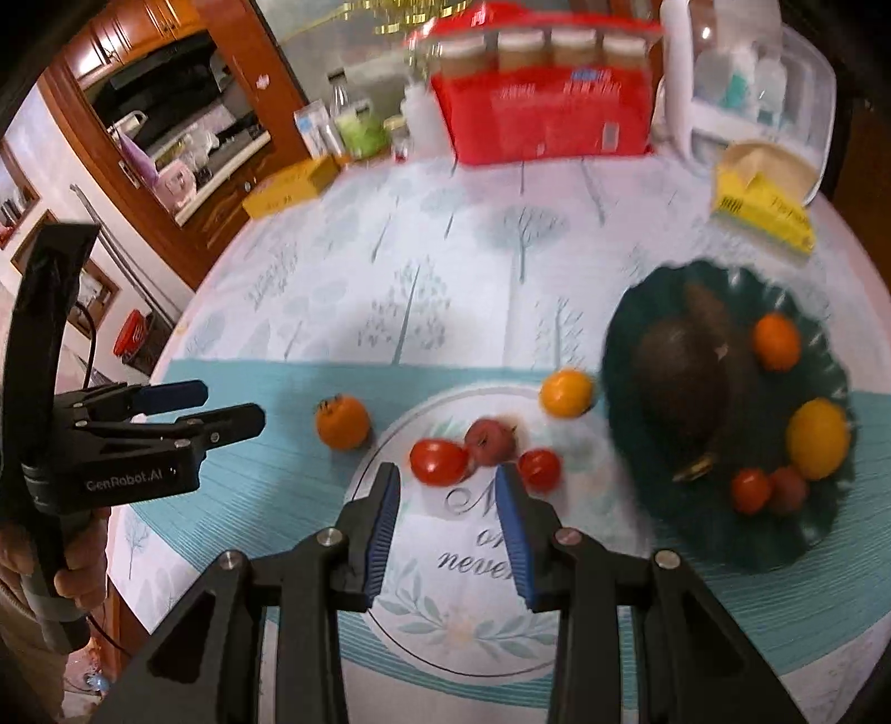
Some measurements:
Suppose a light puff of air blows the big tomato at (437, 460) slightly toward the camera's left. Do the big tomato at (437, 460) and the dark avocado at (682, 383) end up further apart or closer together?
further apart
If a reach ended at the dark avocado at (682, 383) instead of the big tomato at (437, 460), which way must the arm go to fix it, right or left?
left
